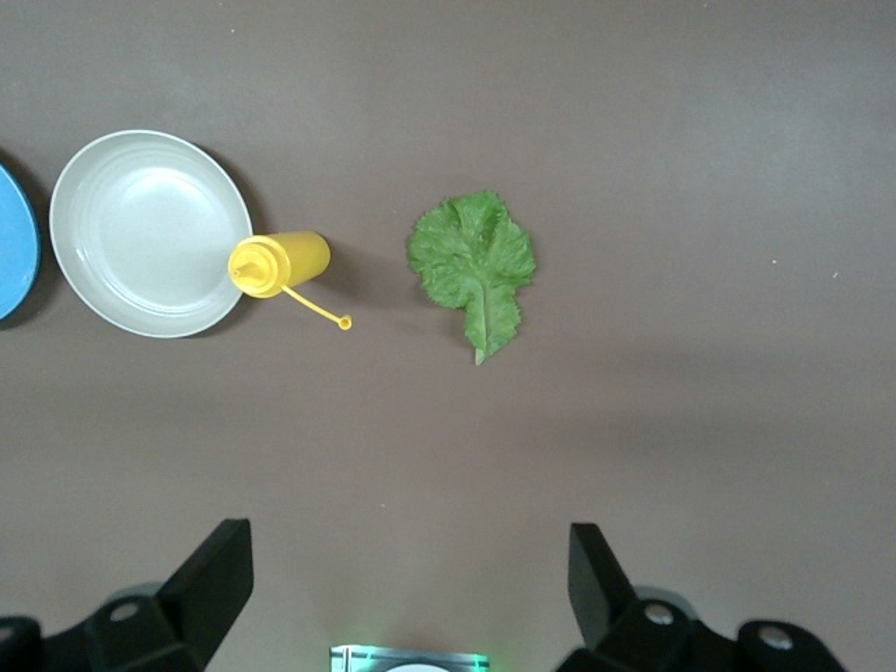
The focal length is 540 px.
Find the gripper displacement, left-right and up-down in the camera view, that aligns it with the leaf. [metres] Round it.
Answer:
right: 0.03 metres and up: 0.09 metres
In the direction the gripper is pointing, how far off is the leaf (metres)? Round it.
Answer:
0.37 metres
